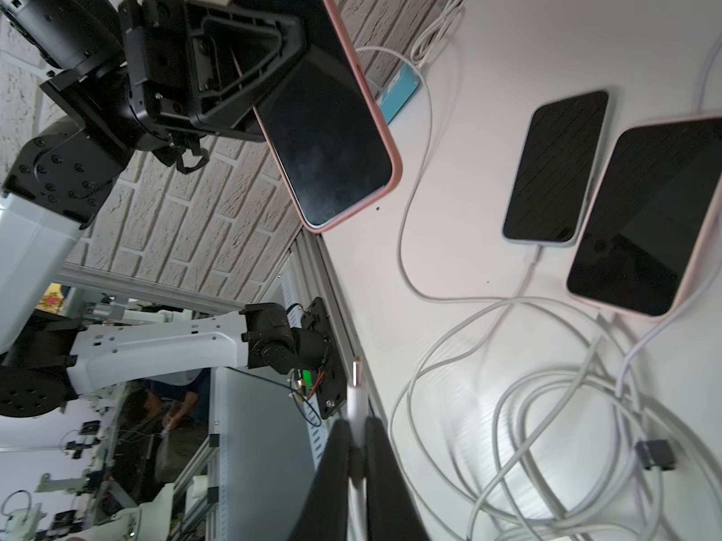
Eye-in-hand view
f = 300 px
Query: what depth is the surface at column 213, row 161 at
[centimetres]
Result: 57.7
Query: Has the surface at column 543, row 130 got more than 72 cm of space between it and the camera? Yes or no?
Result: no
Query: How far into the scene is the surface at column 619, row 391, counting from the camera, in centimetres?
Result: 23.8
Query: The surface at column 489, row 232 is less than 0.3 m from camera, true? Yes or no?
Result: no
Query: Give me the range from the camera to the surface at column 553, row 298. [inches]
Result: 11.4
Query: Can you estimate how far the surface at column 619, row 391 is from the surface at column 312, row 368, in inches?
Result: 15.8
